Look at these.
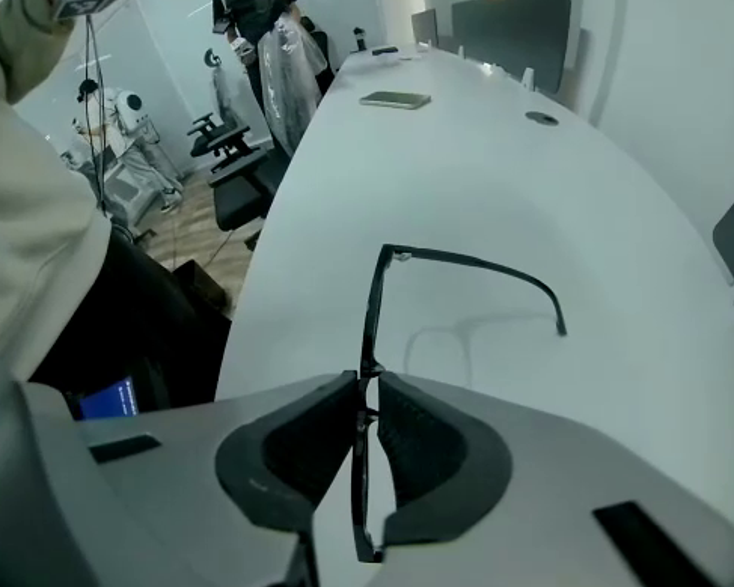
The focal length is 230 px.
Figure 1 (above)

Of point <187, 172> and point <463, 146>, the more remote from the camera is point <187, 172>.
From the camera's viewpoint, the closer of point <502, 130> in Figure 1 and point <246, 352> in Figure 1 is point <246, 352> in Figure 1.
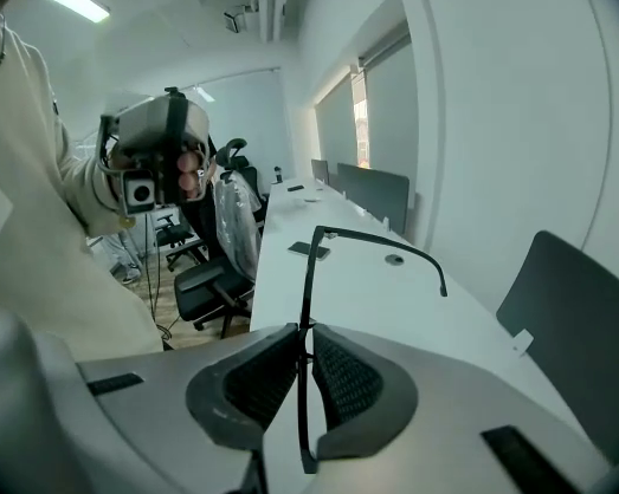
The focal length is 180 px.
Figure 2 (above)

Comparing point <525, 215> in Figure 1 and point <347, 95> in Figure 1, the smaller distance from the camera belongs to point <525, 215> in Figure 1.
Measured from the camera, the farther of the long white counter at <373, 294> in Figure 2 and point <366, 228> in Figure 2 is point <366, 228> in Figure 2.
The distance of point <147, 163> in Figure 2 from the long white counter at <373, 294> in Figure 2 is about 53.3 cm.
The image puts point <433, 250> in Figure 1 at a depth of 20.4 cm.
